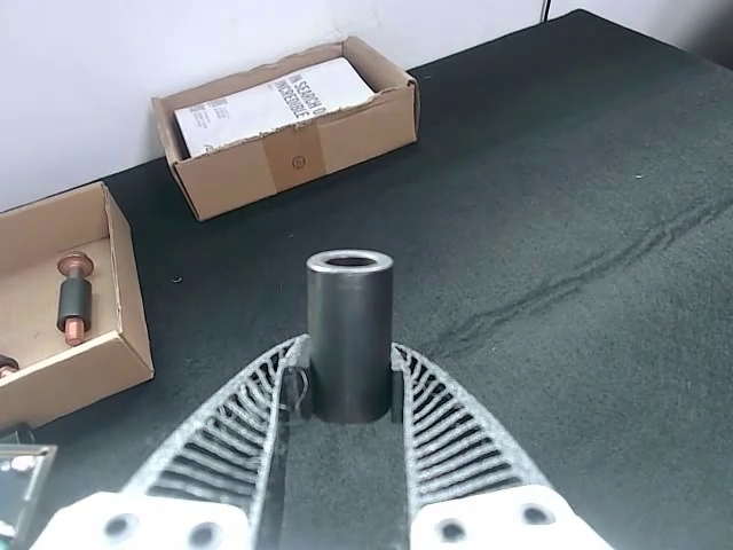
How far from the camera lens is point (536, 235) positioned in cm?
32.7

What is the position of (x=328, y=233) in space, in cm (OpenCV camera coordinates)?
(-2.5, -2.5, 36.2)

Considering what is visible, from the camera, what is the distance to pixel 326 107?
41.9cm

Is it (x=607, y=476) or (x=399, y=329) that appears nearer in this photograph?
(x=607, y=476)

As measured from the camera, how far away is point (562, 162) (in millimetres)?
370

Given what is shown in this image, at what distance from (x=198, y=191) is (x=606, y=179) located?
0.28 metres

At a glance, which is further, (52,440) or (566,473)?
(52,440)

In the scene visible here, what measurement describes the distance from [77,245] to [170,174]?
9.8 cm

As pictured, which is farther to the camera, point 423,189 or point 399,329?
point 423,189

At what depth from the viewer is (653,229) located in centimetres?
31.4

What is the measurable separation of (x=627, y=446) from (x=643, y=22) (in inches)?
21.64

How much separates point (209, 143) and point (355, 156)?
0.373 ft

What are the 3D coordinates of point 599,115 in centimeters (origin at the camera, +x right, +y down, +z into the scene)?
(18.0, -11.8, 40.0)

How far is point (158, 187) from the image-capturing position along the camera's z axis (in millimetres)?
440

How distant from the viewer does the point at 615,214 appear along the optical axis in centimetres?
32.8

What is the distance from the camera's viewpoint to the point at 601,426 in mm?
240

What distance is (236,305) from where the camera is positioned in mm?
331
